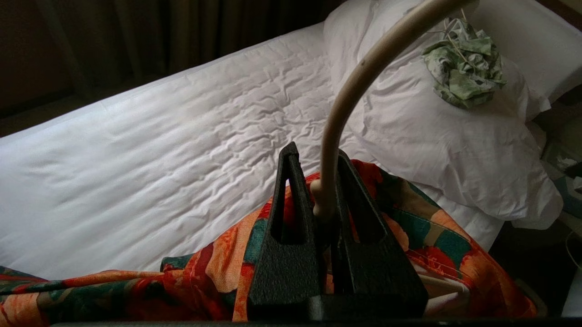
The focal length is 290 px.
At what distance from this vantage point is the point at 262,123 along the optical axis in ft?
3.370

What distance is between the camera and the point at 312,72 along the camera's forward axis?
122.9cm

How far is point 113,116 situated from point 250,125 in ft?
1.368

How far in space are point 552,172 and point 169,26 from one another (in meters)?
2.135

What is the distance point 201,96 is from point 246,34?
1.093m

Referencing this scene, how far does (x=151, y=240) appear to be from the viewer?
734 mm

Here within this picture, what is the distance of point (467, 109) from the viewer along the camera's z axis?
0.923 m

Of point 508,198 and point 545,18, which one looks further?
point 545,18

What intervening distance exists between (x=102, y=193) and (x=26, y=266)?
211mm

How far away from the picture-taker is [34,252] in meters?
0.656

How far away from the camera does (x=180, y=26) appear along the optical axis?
5.250 ft

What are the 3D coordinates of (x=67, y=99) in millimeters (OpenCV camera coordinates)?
(-1248, -363, 1619)

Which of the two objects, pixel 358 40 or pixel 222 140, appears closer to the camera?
pixel 222 140

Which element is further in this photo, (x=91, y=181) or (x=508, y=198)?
(x=508, y=198)

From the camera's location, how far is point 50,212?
0.707 meters

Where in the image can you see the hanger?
(345,97)

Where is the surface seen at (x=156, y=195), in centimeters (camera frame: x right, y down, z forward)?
(-36.9, 8.6, 79.6)

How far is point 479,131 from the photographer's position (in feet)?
3.049
